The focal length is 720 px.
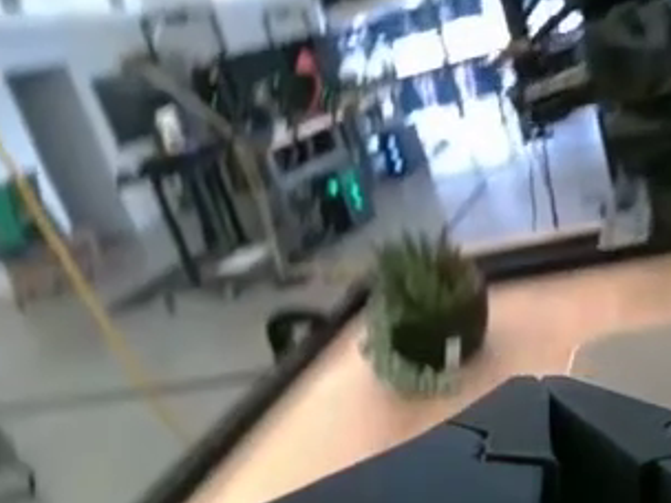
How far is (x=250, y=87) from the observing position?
4.804 m

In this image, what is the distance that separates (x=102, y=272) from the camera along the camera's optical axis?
202.62 inches

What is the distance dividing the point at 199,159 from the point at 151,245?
2.838 ft

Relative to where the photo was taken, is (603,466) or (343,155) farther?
(343,155)

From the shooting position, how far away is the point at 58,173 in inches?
205.18

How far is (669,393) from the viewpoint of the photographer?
37.0 centimetres

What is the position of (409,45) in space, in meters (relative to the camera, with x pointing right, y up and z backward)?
(0.481, 1.309, -4.583)

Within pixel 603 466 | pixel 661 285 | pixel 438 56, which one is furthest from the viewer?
pixel 438 56

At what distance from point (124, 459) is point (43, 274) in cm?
303.7

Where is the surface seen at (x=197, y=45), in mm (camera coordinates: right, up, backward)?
(-894, 1383, -5103)

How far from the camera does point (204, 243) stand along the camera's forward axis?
4797 millimetres

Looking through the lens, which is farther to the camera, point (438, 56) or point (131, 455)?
point (438, 56)

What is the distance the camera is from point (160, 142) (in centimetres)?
448.0

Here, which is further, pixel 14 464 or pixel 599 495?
pixel 14 464

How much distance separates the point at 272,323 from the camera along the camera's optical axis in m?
0.815

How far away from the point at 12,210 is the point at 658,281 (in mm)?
5350

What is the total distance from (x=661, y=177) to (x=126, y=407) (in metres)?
3.095

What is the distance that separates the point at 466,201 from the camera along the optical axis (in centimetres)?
394.5

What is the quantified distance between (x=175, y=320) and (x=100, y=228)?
42.32 inches

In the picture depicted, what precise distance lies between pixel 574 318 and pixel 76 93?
491.3 centimetres

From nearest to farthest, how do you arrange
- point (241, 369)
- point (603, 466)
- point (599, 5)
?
point (603, 466)
point (599, 5)
point (241, 369)

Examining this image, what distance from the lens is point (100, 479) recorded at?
274.0 cm

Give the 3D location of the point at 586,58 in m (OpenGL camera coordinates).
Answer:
(0.177, 0.137, -0.489)
